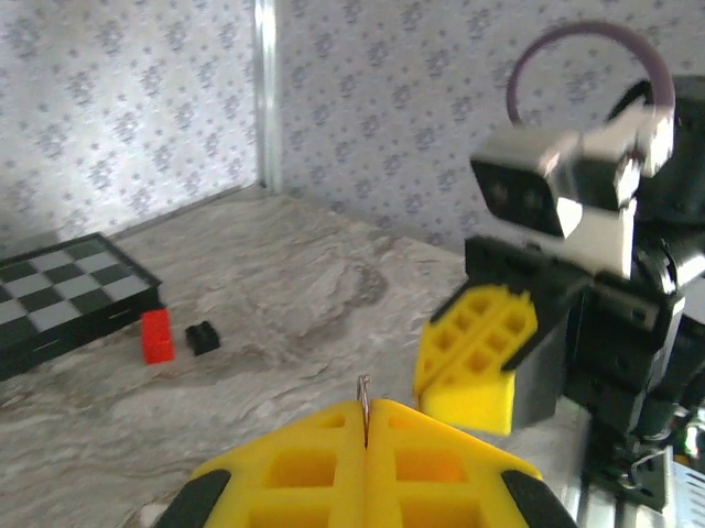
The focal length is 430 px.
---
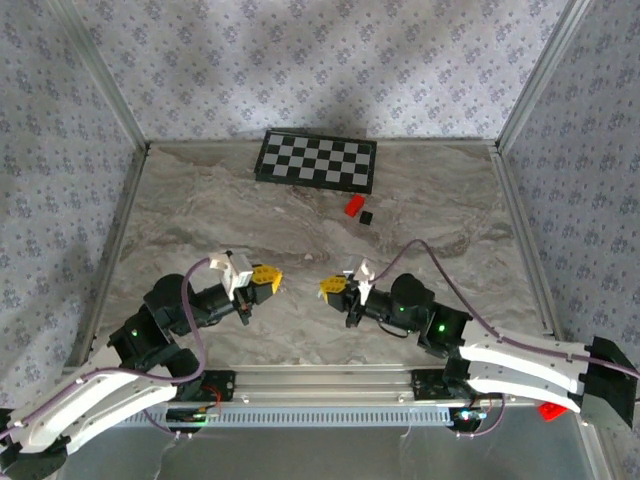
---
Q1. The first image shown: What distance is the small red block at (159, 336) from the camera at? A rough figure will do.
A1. Somewhere near 48 centimetres.

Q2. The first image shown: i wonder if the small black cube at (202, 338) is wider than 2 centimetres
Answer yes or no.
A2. yes

